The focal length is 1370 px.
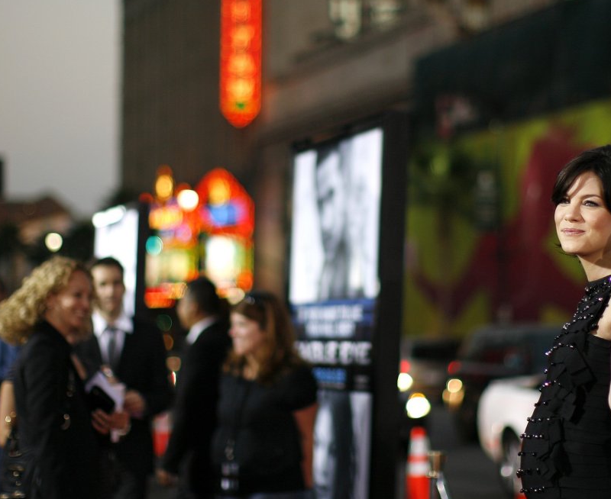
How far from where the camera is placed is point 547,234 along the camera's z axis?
133 feet

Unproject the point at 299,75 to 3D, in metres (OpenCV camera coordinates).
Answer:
(-0.27, -8.23, 64.29)

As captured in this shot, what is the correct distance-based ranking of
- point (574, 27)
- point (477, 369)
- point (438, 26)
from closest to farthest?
point (477, 369) → point (574, 27) → point (438, 26)

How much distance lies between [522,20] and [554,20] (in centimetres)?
197

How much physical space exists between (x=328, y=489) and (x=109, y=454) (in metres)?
1.31

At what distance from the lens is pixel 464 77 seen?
4572cm

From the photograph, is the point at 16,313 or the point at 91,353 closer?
the point at 16,313

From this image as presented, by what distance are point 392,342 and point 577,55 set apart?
33.1 meters

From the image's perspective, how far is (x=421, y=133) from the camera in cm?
4832

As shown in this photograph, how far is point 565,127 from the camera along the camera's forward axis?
1567 inches

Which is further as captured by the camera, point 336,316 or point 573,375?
point 336,316

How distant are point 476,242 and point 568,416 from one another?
140 ft

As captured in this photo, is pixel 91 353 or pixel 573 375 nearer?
pixel 573 375

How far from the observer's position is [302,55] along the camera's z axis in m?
65.2

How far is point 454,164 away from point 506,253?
12.0ft

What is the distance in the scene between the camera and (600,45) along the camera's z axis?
125 ft

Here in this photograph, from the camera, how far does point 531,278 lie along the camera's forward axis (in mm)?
42499

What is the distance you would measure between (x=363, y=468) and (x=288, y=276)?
6.33 ft

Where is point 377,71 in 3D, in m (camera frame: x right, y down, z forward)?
(2.89, -7.14, 54.74)

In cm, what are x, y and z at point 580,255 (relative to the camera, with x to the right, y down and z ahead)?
(71, 1, 358)

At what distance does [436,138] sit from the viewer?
47.2m

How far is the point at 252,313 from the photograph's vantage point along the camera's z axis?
6761 mm

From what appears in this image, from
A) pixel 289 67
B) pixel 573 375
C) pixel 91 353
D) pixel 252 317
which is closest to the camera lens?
pixel 573 375
